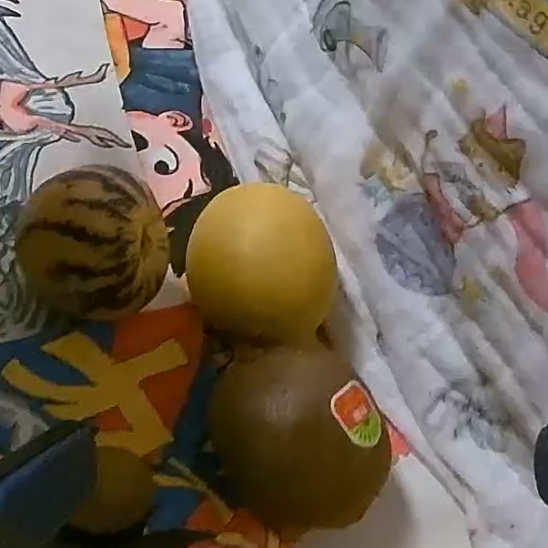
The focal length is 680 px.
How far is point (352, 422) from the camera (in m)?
0.21
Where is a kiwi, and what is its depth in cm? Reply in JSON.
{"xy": [299, 434], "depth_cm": 20.8}
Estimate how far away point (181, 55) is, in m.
0.31
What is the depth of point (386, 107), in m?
0.26
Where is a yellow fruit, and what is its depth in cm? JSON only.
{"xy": [260, 260], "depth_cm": 23.5}
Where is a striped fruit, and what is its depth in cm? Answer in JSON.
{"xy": [92, 242], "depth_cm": 19.7}
